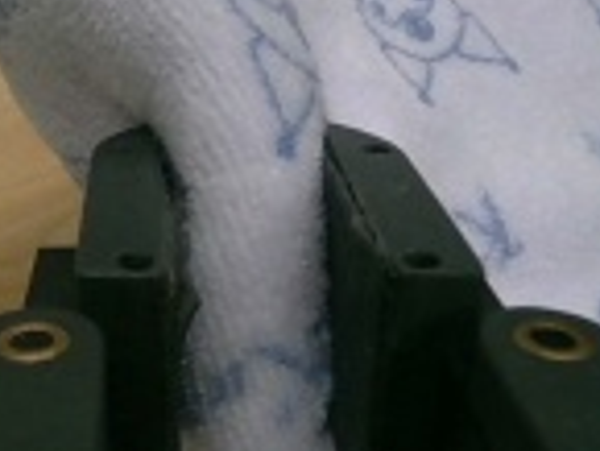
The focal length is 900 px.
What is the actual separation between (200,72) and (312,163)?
0.050ft

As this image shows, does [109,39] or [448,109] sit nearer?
[109,39]

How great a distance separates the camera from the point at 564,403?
6.9cm

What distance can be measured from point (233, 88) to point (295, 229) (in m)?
0.016

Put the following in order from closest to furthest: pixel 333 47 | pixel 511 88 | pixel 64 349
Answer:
pixel 64 349
pixel 333 47
pixel 511 88

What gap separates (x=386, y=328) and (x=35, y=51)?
5.0cm

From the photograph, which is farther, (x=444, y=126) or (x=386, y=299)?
(x=444, y=126)

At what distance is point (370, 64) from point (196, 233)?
4.6 cm

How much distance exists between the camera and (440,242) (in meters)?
0.083

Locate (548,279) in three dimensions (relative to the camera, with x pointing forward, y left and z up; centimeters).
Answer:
(13.0, -3.3, -0.7)

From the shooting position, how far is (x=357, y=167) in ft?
0.308

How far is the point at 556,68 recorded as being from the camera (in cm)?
15.4

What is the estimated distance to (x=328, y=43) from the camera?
4.90 inches

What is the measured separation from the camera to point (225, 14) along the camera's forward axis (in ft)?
0.303

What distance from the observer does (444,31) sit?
0.142 meters

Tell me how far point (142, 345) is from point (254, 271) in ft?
0.062

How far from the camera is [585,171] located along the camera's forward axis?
0.476ft

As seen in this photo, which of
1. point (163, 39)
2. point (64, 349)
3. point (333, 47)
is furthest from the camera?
point (333, 47)

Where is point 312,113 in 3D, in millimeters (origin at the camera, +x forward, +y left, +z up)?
(98, -1, 12)

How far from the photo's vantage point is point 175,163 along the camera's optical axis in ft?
0.308

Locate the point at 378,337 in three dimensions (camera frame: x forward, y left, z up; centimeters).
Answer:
(8.1, -0.6, -1.0)

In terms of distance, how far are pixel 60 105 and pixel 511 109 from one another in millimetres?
71

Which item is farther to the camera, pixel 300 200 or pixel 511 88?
pixel 511 88
